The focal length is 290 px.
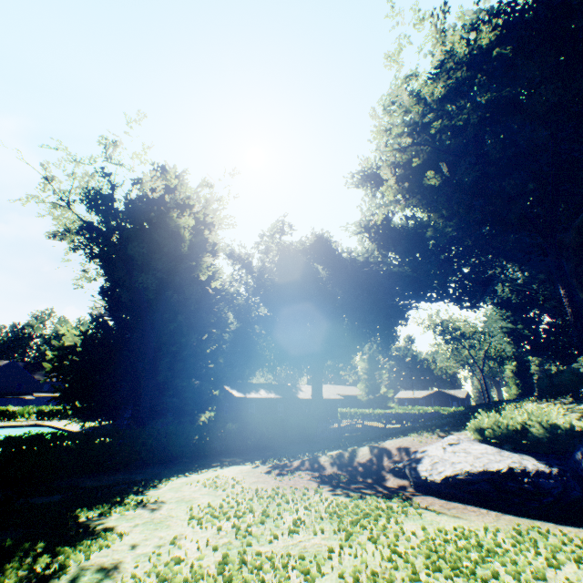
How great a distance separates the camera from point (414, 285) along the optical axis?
2712 centimetres

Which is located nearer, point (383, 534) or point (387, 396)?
point (383, 534)

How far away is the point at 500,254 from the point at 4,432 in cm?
5549

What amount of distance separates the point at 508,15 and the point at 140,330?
1218 inches

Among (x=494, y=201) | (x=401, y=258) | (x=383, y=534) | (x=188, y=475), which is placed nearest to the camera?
(x=383, y=534)

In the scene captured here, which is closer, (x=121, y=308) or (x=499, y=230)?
(x=121, y=308)

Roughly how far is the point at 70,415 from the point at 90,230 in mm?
13830

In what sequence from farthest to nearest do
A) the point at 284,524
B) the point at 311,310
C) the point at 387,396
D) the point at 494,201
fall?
the point at 387,396
the point at 311,310
the point at 494,201
the point at 284,524

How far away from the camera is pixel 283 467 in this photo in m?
10.8

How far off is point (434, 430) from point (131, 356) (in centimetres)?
1933

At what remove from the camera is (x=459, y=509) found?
702 cm

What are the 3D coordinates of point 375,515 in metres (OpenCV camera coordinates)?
(1.88, 4.98, 6.49)

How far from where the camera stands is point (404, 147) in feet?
72.4

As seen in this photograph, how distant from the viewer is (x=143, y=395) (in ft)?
62.9

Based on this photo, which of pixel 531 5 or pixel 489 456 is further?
pixel 531 5

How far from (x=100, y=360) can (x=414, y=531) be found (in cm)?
2099

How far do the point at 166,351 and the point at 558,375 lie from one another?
25.2 meters

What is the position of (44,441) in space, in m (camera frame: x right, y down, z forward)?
(-10.48, 6.35, 12.35)

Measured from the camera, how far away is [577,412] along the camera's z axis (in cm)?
977

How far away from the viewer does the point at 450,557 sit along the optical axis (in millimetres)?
4734

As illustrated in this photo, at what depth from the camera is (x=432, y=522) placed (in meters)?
6.26

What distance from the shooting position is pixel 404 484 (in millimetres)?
8852

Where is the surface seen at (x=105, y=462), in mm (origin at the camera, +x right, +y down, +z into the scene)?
(-9925, 9100, 15531)
